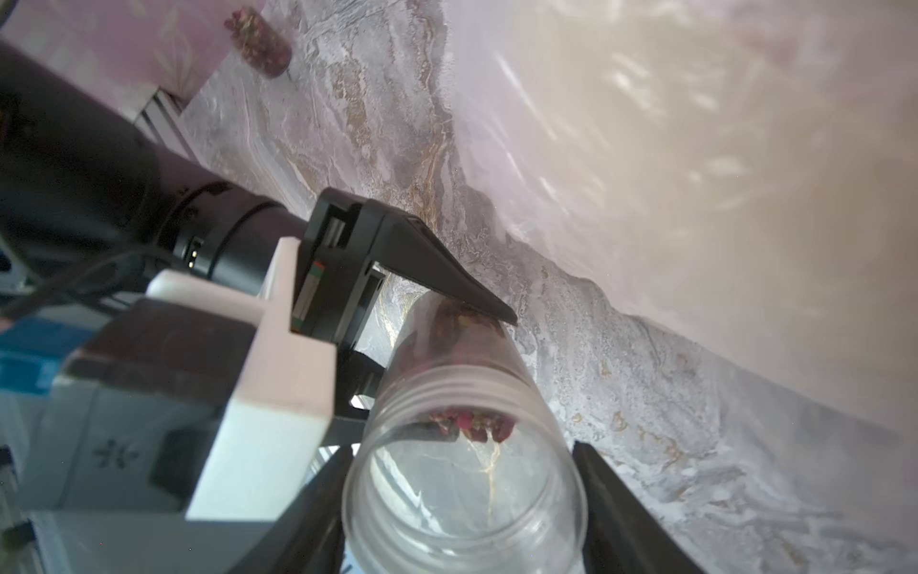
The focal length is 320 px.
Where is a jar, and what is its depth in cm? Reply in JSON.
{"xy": [263, 46], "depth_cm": 39.7}
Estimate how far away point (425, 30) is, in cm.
37.7
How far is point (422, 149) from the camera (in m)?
0.361
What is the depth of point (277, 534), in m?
0.063
